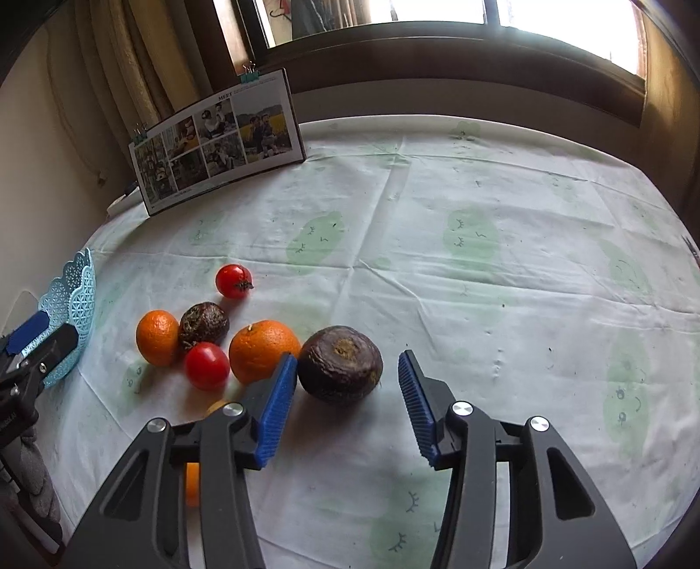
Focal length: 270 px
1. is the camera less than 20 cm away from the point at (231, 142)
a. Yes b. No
b
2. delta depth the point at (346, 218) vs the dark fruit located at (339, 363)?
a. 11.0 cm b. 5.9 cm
a
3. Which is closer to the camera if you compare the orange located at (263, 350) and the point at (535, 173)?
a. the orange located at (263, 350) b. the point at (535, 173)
a
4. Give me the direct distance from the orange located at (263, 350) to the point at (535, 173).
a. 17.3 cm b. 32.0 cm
b
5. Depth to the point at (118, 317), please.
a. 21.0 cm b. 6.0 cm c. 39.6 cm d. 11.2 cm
a
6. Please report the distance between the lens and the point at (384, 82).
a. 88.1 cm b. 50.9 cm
b
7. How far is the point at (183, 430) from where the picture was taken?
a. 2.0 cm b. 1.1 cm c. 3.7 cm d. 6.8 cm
d
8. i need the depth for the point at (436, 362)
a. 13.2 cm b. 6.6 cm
a
